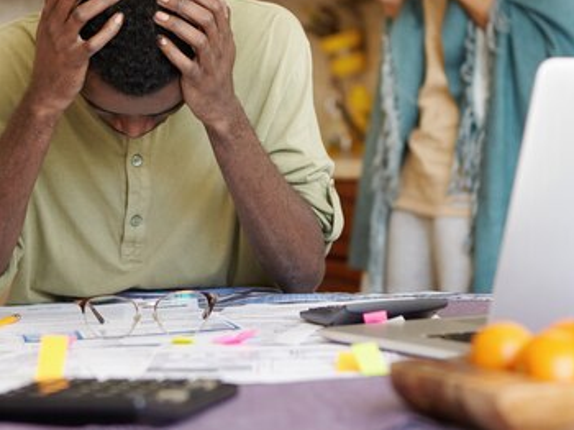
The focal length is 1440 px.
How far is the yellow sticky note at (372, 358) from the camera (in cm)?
111.5
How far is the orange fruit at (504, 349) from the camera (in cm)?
92.7
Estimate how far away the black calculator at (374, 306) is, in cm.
139.2
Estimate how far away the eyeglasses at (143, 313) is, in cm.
142.9
